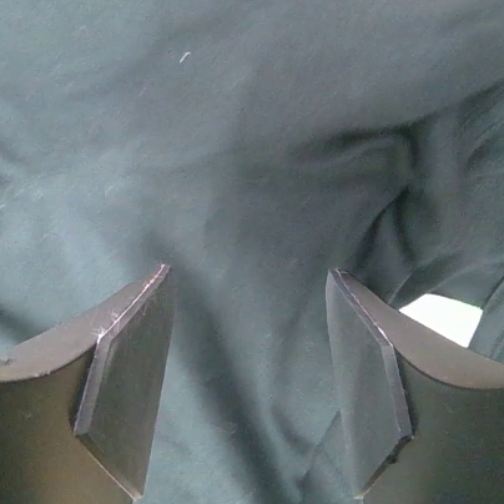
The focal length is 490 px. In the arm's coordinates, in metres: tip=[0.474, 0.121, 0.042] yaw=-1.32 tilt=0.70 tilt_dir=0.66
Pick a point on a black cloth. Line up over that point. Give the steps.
Black cloth: at (92, 102)
Where the gripper would land: (271, 254)
Gap right in the image ~ -0.069 m
Gap up in the image ~ 0.052 m
Image right, in the arm's axes = (cos(yaw), sin(yaw)) = (cos(-1.32), sin(-1.32)) = (0.248, -0.969)
Image up, in the arm's axes = (-sin(yaw), cos(yaw)) = (0.969, 0.248)
Move = gap right * image right + gap up * image up = -0.069 * (0.248, -0.969) + 0.052 * (0.969, 0.248) = (0.033, 0.080) m
New position = tip + move = (0.474, 0.121) + (0.033, 0.080) = (0.507, 0.201) m
Length of the move = sqrt(0.033**2 + 0.080**2) = 0.087 m
Lined up before moving (within 0.02 m)? 0.087 >= 0.02, so no
